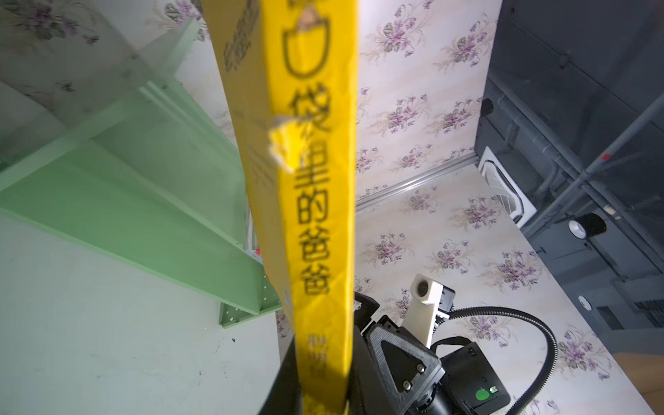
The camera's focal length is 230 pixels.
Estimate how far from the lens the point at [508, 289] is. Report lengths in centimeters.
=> Approximately 75.8 centimeters.
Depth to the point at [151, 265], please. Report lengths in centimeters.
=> Approximately 38.1 centimeters.
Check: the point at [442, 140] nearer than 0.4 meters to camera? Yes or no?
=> No.
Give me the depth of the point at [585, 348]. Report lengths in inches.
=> Approximately 25.4 inches.
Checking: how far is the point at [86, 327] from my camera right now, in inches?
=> Approximately 14.7 inches.
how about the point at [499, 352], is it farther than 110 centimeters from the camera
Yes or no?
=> No.
